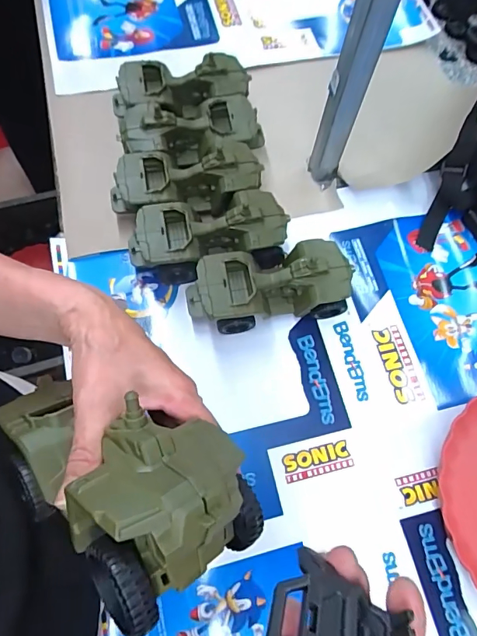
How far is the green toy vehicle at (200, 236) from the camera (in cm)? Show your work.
Opposite edges: (129, 243), (289, 219)
Actual size ~ 19.8 cm
Apparent size = sqrt((289 - 129)**2 + (243 - 219)**2) = 162 px
Focal length ~ 440 px
Distance from the camera = focal length * actual size / apparent size = 440 * 19.8 / 162 = 53.8 cm
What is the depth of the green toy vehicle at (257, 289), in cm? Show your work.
Opposite edges: (186, 299), (352, 274)
Actual size ~ 20.0 cm
Apparent size = sqrt((352 - 186)**2 + (299 - 274)**2) = 168 px
Distance from the camera = focal length * actual size / apparent size = 440 * 20.0 / 168 = 52.4 cm
